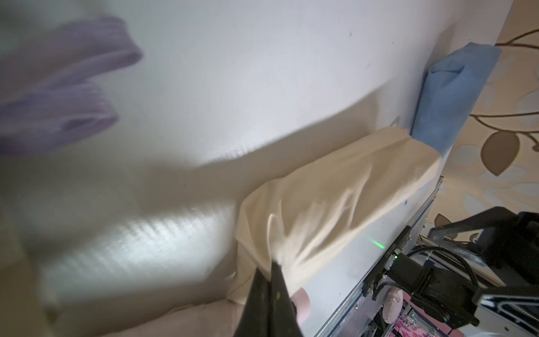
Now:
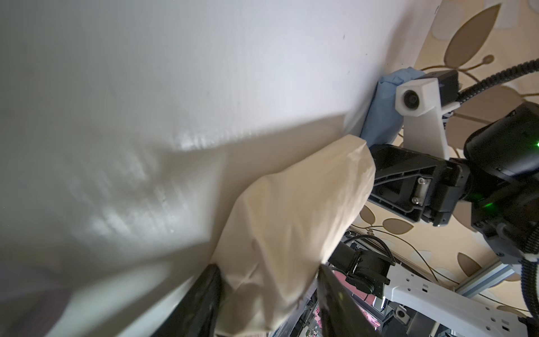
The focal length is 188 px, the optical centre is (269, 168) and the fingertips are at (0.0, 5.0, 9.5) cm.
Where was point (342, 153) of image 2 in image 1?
[368, 151]
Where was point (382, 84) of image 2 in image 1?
[433, 74]
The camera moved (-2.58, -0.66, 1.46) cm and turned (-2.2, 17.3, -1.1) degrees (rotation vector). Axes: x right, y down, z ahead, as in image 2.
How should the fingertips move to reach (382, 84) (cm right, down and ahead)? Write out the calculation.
Match in image 1: (433, 74)
Lens distortion: small
Corrected for the turn = (433, 74) rotated by (2.2, -17.3, 1.1) degrees = (355, 85)
Disparity in x = 355 - 382 = -27 px
Pixels from centre = 355 - 269 = 86 px
Depth = (focal length × move right - pixels from centre × move ahead) / disparity = (188 × (-2.58) - 86 × 1.46) / (-27) = (-485.04 - 125.56) / (-27) = -610.6 / (-27) = 22.6 cm
Right of the camera ≈ 13.6 cm
Down from the camera ≈ -9.4 cm
From the fingertips = (right, down, depth) - fingertips = (13.6, -9.4, 22.6) - (0.0, 5.0, 9.5) = (13.6, -14.4, 13.1) cm
If I closed now, would that point be between the fingertips? no
